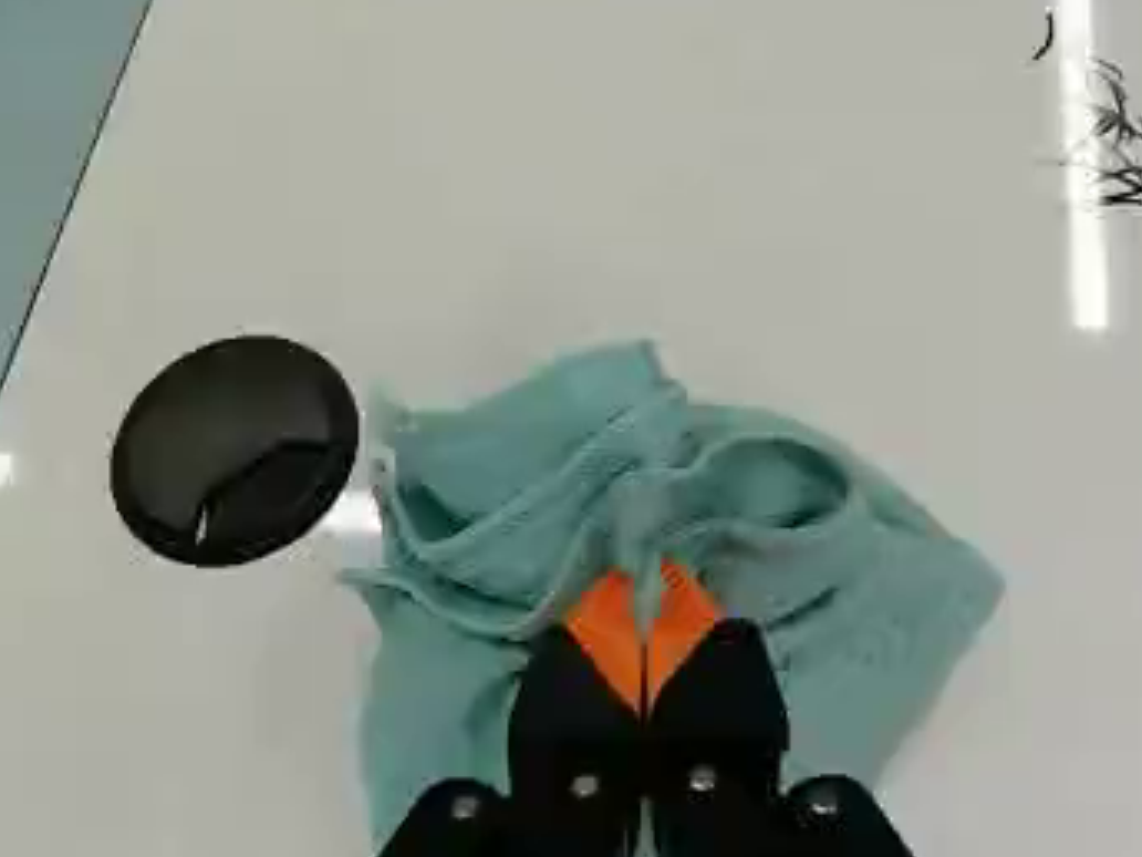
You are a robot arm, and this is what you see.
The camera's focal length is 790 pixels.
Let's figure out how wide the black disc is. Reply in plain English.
Something like 9 centimeters.
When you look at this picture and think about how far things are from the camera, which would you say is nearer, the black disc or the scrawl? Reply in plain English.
The closer one is the black disc.
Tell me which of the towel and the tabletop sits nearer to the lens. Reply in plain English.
Should be the towel.
